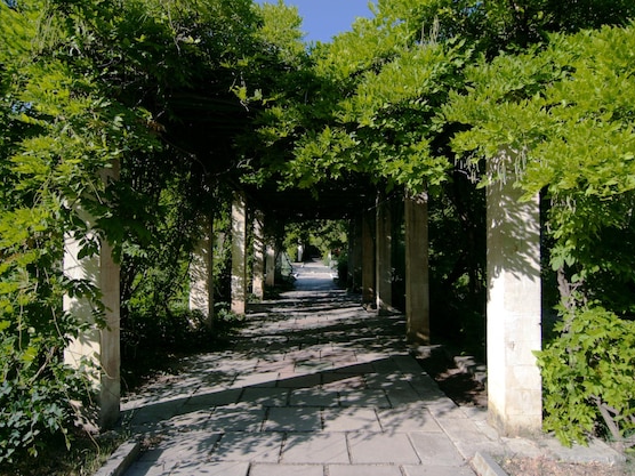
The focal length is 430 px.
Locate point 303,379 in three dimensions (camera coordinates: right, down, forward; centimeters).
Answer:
(-16, 162, 490)

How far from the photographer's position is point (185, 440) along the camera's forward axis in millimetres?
3298

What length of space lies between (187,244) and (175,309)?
3.58 feet

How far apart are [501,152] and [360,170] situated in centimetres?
115

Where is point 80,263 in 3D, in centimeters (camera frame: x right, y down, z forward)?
(-187, 20, 336)

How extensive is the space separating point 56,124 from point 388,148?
2.35 metres

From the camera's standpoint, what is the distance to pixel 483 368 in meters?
5.00

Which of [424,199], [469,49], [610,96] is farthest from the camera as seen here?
[424,199]

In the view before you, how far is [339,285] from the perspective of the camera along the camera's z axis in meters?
18.5

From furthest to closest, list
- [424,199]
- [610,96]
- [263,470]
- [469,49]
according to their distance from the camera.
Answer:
[424,199] → [469,49] → [263,470] → [610,96]

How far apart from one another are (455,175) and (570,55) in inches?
110

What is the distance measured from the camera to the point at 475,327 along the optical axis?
5969mm

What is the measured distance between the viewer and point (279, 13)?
4.17 metres

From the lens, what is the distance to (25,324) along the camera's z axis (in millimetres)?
2482

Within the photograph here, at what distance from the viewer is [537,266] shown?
10.4 feet

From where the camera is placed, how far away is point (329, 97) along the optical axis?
3730mm

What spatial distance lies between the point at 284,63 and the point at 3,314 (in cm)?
299

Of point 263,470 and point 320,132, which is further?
point 320,132

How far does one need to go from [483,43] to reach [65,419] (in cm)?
436

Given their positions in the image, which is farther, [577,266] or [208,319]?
[208,319]

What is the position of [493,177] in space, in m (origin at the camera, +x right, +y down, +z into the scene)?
(1.32, -0.45, 3.24)

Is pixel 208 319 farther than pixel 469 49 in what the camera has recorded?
Yes

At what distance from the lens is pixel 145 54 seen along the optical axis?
10.3 feet
